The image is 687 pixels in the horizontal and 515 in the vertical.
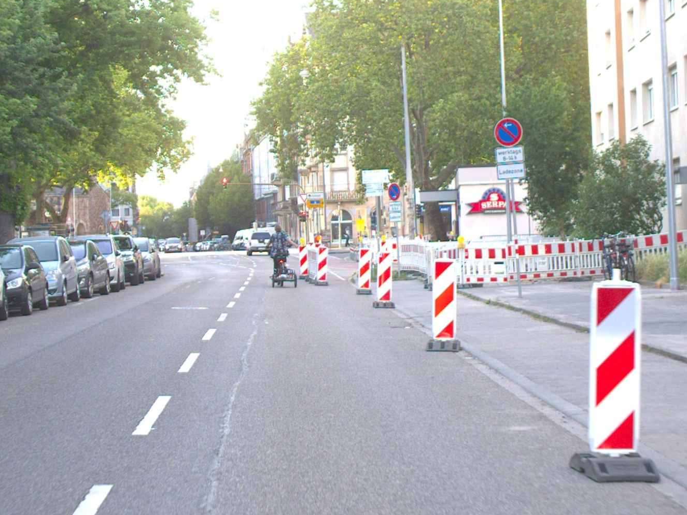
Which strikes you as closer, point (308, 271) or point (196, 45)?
point (308, 271)

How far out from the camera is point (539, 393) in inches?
684

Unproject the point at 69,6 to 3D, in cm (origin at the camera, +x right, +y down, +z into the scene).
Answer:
(-910, -827, 5879)

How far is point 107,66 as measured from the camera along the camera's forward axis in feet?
205

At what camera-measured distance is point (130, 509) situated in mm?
9964

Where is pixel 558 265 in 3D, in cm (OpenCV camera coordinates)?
(552, 21, 4578)

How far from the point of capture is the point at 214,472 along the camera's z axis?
37.9 feet

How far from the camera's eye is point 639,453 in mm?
11023

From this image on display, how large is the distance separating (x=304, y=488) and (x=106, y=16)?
2046 inches

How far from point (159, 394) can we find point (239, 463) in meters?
5.25

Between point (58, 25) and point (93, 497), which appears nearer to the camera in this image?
point (93, 497)

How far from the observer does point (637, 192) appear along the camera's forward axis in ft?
164

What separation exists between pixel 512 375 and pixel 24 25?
25242mm

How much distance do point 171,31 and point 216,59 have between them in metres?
1.89

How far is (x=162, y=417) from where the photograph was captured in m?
15.0

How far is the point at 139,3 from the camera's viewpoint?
5988cm

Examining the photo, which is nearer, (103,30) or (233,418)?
(233,418)

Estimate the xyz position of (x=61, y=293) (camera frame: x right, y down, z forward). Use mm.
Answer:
(-6135, 779, 38469)

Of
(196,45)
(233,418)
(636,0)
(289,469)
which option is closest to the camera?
(289,469)

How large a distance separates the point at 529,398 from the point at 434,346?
7.75 metres

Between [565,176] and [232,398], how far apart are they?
44.6 meters

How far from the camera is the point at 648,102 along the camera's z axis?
62303mm

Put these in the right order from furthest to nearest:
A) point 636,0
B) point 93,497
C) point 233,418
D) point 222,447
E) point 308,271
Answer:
point 636,0, point 308,271, point 233,418, point 222,447, point 93,497
